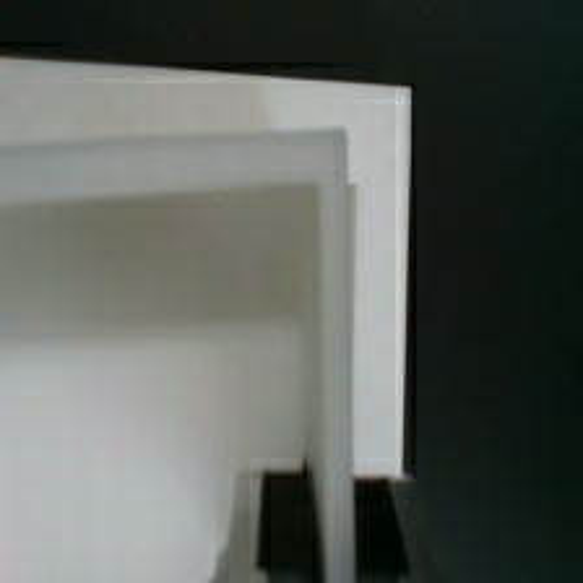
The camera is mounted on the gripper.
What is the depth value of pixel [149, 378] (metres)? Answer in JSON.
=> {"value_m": 0.131}
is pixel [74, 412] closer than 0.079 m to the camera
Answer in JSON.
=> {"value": false}
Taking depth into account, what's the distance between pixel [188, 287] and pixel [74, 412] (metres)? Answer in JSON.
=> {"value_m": 0.043}
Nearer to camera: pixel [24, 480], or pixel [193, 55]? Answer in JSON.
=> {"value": "pixel [24, 480]"}
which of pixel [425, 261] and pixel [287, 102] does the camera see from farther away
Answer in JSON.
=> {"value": "pixel [425, 261]"}
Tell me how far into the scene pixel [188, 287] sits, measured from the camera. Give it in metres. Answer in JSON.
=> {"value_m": 0.129}
